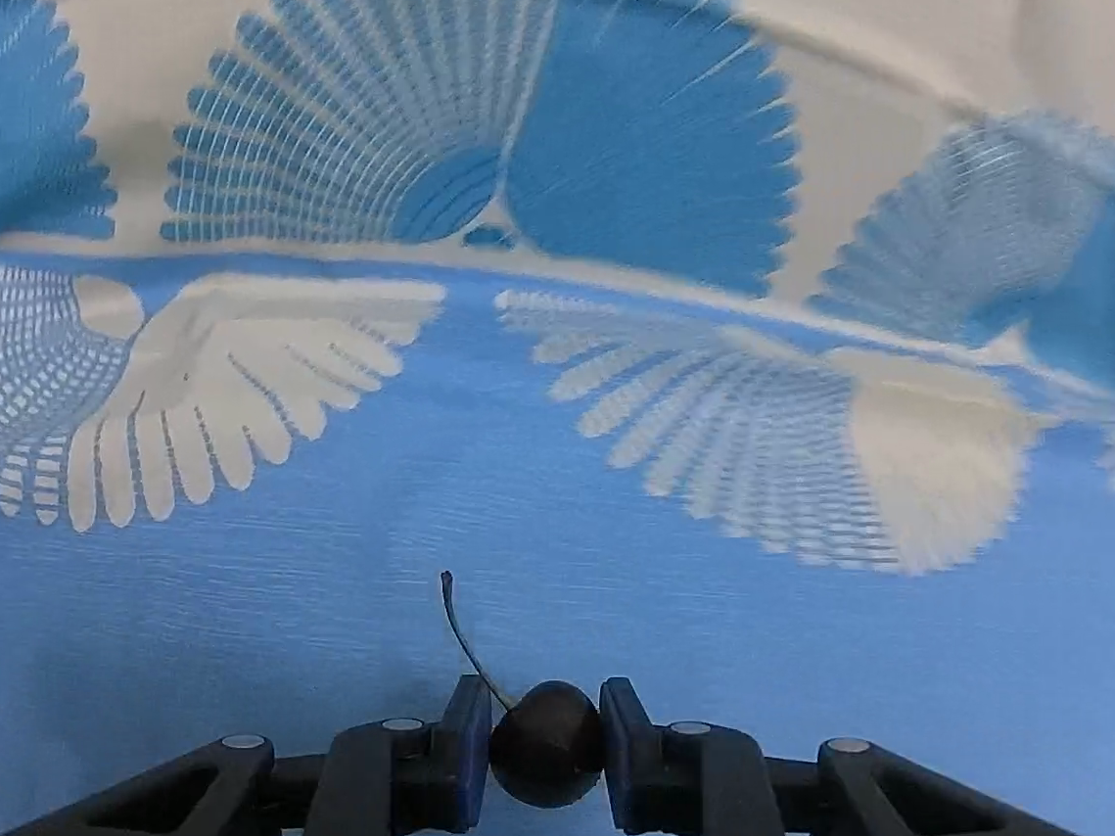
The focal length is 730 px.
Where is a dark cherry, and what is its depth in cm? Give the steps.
Position in the image: (545, 746)
Opposite edges: (503, 789), (597, 708)
Span in pixels = sqrt((597 - 503)^2 + (789 - 708)^2) = 124 px
Actual span ≈ 2.5 cm
Distance = focal length * actual span / span in pixels = 730 * 2.5 / 124 = 14.7 cm
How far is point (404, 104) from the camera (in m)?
0.244
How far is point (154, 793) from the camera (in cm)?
7.7
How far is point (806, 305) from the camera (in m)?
0.324
